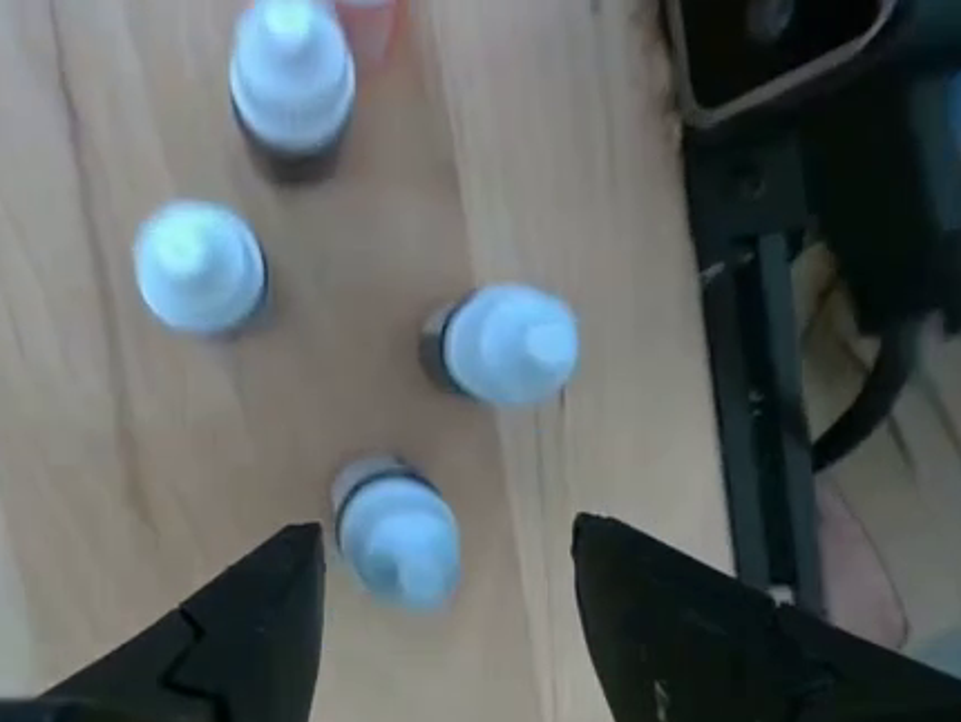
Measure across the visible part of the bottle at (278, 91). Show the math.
Actual size ≈ 1.7 cm
Opposite edges: (231, 91), (354, 91)
Apparent size = 354 − 231 = 123 px
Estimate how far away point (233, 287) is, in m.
0.094
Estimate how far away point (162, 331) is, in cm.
13.3
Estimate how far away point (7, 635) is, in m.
0.133
